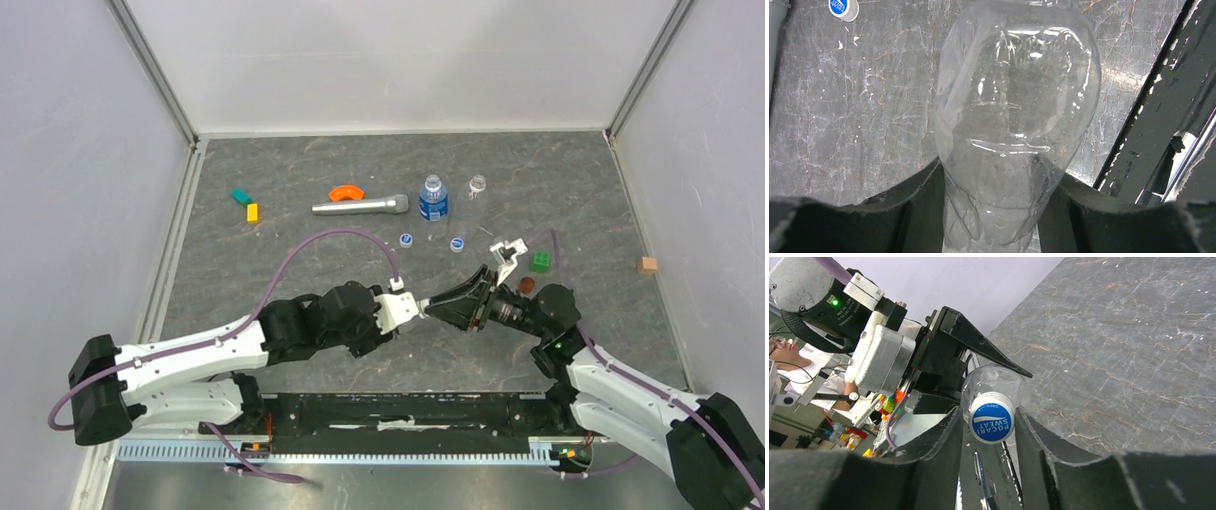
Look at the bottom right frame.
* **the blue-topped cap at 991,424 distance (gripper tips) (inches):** 0.6
